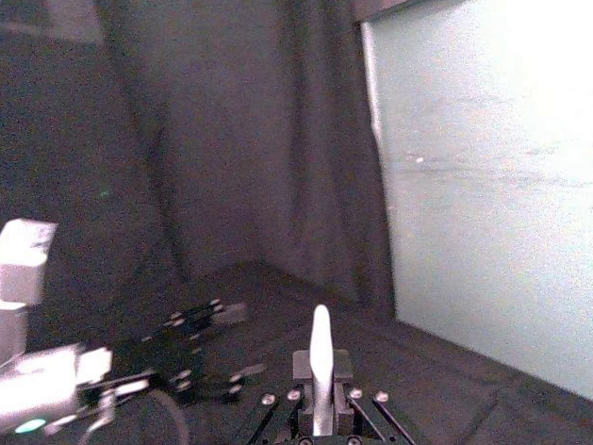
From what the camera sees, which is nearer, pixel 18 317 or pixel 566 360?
pixel 18 317

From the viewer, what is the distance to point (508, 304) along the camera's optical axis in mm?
712

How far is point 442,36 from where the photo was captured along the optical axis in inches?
26.29

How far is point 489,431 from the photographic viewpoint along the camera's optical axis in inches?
13.24

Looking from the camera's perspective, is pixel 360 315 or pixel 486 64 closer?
pixel 360 315

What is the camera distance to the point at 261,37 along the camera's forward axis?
74.3cm

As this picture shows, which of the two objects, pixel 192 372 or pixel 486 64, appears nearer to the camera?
pixel 192 372

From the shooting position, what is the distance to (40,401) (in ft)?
0.930

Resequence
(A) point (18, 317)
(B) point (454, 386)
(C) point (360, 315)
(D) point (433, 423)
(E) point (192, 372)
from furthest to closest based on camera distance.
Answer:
(C) point (360, 315) → (B) point (454, 386) → (D) point (433, 423) → (E) point (192, 372) → (A) point (18, 317)

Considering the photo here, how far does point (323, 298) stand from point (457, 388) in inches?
10.82

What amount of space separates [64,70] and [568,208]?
859 millimetres

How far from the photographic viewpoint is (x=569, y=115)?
21.78 inches

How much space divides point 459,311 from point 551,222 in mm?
282

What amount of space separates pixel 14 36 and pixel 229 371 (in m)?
0.616

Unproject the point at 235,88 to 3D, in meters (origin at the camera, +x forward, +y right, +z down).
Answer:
(0.752, -0.124, -0.273)

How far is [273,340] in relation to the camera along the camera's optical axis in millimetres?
535

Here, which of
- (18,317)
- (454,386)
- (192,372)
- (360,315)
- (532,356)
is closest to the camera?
(18,317)

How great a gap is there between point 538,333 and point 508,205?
0.247 metres

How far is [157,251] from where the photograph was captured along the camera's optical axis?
76.8 cm

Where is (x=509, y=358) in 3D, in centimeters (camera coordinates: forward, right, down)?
(74.3, 43.0, 27.5)

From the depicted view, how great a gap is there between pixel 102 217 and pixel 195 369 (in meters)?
0.491

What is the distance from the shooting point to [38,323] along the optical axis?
0.686 meters

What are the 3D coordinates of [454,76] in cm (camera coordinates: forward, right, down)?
(67.2, 28.8, -26.5)
